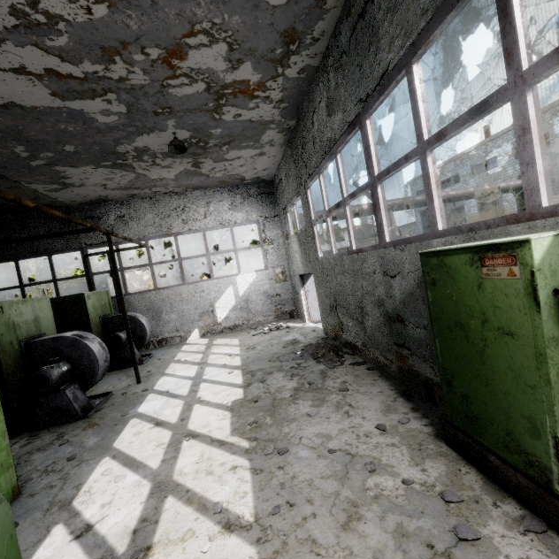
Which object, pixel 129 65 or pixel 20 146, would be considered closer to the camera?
pixel 129 65

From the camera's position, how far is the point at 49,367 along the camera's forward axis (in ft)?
20.9

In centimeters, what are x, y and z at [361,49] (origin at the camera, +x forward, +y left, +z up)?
(466, -134, 379)

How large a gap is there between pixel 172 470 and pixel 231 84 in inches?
299

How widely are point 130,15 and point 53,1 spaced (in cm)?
99

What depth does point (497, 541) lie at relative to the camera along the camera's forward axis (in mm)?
2388

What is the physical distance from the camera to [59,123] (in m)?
6.71

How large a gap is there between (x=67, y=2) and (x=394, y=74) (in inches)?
189

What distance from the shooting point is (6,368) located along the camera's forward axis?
6.18 metres

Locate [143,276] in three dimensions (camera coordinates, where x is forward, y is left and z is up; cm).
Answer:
(3433, 1650, 38)

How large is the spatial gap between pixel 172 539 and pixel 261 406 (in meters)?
2.69

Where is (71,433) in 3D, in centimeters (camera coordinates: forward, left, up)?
(587, 433, -320)

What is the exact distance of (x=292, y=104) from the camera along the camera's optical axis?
7.71m

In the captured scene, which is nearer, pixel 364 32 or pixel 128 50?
pixel 364 32

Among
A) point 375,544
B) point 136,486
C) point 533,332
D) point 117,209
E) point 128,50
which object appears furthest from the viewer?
point 117,209

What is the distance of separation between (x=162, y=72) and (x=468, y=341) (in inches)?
278

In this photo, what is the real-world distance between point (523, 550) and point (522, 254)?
2394 mm

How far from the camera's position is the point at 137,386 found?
8.06m

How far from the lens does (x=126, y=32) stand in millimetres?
4701

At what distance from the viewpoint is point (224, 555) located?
270 centimetres

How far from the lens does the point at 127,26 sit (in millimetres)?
4595

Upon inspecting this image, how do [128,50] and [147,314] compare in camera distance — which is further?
[147,314]

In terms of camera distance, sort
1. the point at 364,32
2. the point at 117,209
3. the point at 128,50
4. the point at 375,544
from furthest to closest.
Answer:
the point at 117,209 → the point at 128,50 → the point at 364,32 → the point at 375,544
